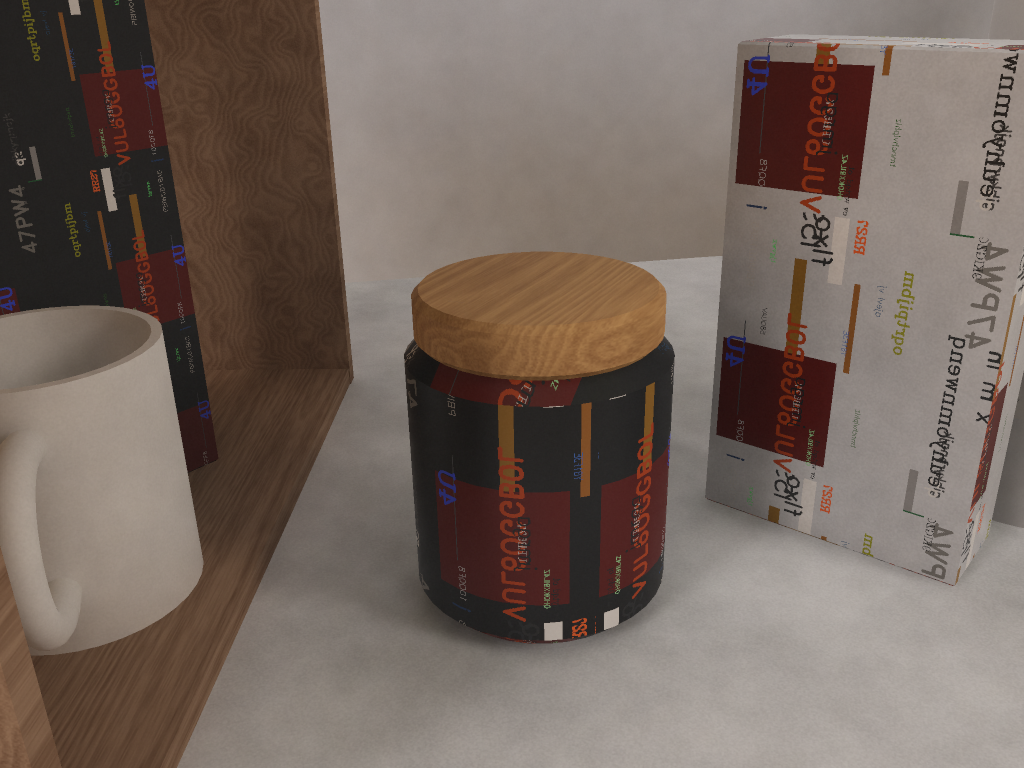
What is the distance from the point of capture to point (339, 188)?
0.798 meters

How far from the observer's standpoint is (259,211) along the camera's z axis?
0.421 metres

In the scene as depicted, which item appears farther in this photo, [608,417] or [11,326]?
[11,326]

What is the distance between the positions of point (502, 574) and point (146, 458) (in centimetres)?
10.4

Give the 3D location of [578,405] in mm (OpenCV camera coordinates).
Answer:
(17, 5, 240)

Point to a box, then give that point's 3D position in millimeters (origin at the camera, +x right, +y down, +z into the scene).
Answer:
(872, 292), at (108, -27, 283)

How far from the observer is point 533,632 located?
0.877 ft

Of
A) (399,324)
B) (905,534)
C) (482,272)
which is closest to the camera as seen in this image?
(482,272)

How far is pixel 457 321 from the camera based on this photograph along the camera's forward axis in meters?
0.242

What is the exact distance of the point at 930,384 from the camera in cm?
28.1

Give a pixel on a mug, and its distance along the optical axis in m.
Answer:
[91, 477], 0.250 m

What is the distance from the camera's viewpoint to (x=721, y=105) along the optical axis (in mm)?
830

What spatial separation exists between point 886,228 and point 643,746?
16.0cm

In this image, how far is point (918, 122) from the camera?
26.0 cm

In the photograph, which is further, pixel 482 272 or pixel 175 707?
pixel 482 272

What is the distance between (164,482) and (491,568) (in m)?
0.097

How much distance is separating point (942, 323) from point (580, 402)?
0.114 meters

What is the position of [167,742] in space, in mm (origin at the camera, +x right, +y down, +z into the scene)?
(-85, 88, 232)

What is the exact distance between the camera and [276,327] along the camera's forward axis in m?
0.443
